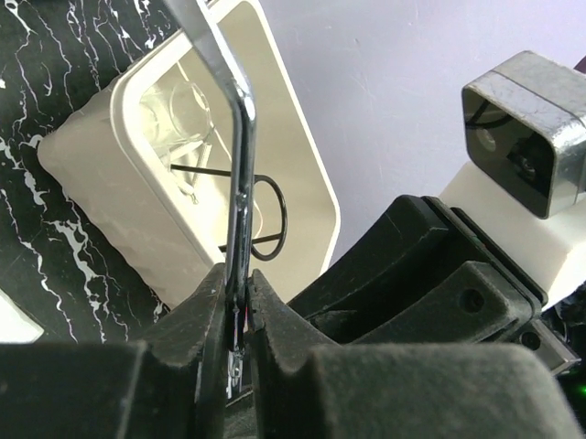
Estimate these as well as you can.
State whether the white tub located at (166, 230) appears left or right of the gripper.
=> Left
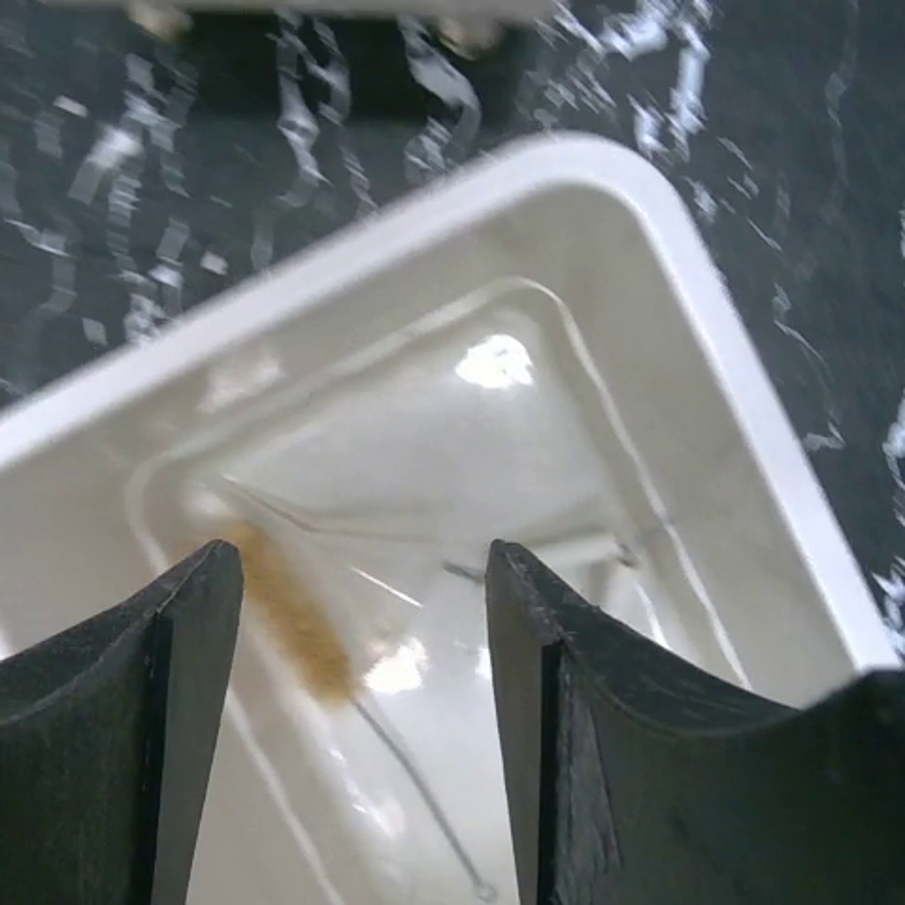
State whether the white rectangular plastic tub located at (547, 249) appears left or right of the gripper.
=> Right
